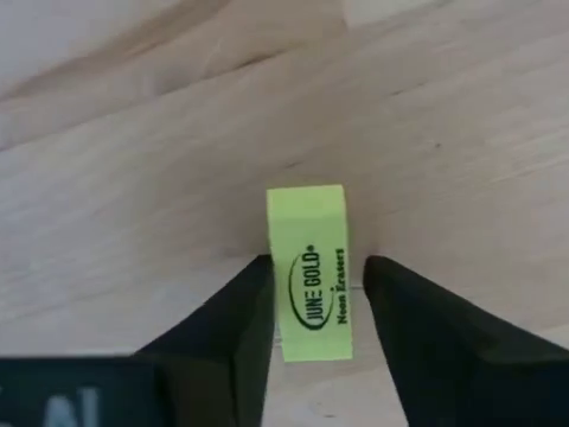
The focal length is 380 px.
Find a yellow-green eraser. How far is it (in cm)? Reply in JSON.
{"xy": [309, 288], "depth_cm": 9.4}
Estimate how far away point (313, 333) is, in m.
0.096
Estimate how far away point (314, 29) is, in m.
0.081
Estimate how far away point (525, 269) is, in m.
0.095
